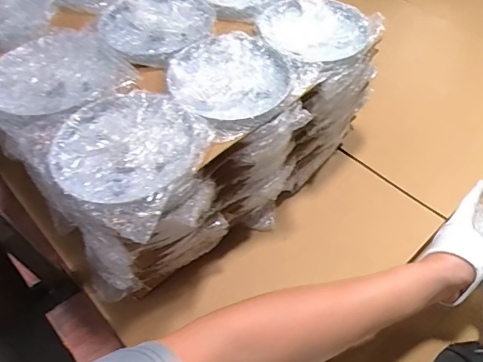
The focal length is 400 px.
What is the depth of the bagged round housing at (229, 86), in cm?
44.6
